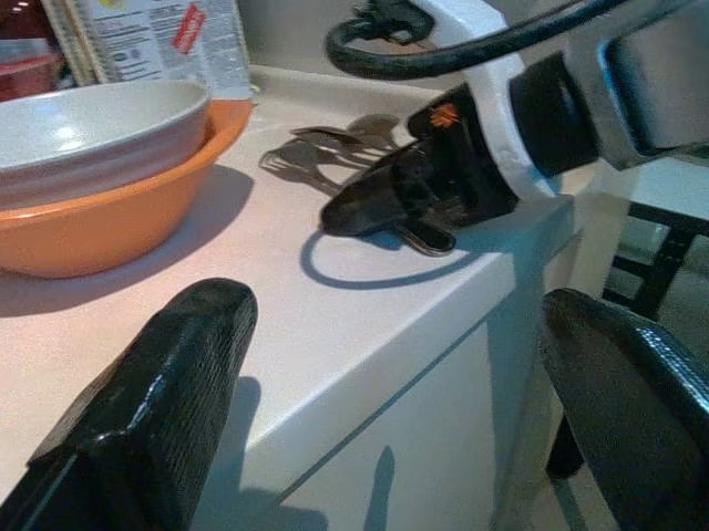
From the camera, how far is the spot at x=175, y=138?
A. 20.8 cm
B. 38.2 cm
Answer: A.
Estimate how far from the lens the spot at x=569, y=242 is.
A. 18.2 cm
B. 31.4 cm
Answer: B.
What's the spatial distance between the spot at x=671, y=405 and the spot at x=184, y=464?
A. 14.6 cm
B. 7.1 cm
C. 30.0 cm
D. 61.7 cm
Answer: B.
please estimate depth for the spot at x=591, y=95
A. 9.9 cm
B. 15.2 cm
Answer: B.
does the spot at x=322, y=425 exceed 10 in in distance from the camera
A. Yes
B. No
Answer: B.
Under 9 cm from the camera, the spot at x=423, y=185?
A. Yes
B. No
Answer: B.
